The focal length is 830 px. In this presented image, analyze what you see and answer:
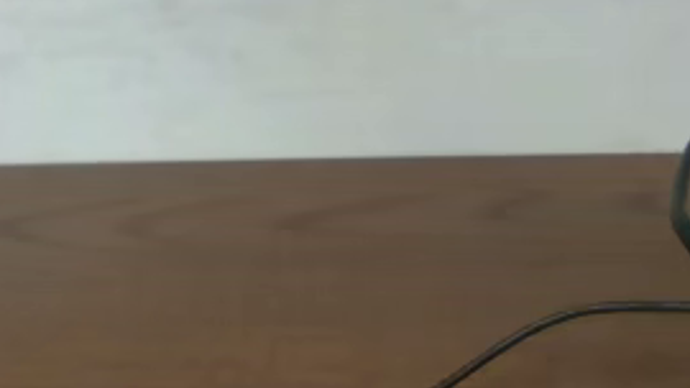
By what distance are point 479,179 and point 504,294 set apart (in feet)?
0.465

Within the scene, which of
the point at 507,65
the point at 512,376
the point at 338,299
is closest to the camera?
the point at 512,376

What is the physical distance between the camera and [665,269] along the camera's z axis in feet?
1.444

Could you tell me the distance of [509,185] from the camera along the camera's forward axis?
549mm

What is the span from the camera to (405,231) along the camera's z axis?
506mm

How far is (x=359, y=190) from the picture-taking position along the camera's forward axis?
56.4 cm

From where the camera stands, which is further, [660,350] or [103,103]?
[103,103]

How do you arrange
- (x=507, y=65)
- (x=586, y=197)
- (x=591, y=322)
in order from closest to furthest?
(x=591, y=322), (x=586, y=197), (x=507, y=65)

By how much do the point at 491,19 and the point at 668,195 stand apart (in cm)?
16.2

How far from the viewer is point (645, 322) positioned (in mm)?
398

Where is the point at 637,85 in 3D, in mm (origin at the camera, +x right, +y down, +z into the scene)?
(199, -73, 557)

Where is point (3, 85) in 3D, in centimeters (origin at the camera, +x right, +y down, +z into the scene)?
(-24.3, -7.6, 62.9)

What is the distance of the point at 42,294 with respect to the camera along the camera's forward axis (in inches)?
18.70

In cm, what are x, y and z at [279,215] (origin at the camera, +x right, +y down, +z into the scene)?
(-4.0, 1.5, 53.8)

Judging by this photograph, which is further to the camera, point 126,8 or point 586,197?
point 126,8

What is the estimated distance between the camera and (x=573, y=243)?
1.559 ft

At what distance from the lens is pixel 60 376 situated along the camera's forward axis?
40.6 cm

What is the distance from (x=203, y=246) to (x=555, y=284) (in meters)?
0.212

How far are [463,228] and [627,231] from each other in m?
0.098

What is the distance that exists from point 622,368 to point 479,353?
6.7cm

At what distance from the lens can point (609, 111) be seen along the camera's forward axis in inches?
22.28

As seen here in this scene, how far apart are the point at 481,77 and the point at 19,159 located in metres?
0.353
